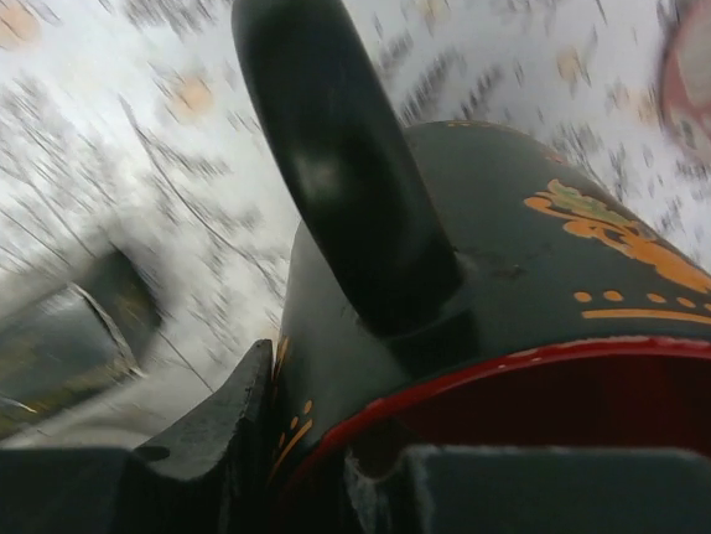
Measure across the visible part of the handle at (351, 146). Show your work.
True size ≈ 1.7 cm
Edges: (284, 177), (399, 125)
Apparent size = √((399 - 284)² + (177 - 125)²) = 126 px
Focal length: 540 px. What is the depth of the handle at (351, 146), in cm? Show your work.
Distance from the camera = focal length · true size / apparent size = 540 · 1.7 / 126 = 7.3 cm
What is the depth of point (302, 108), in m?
0.07
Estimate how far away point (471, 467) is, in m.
0.03
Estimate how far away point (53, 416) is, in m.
0.20
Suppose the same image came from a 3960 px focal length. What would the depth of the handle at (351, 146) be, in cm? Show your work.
Distance from the camera = focal length · true size / apparent size = 3960 · 1.7 / 126 = 53.4 cm
